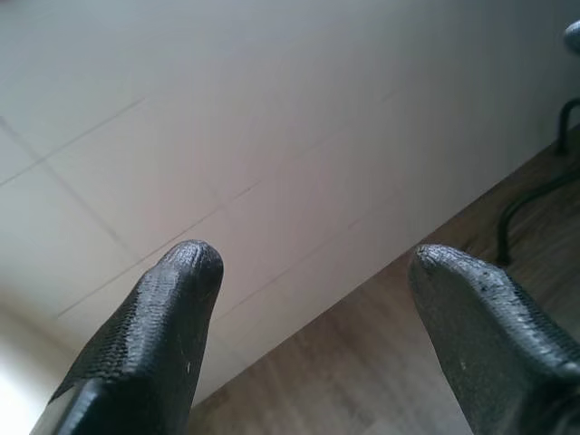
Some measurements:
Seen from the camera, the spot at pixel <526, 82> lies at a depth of ninety-five centimetres.
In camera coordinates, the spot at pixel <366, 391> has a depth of eighty-one centimetres.
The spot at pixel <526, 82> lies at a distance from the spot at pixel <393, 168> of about forty-four centimetres.
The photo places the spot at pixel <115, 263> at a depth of sixty-eight centimetres.
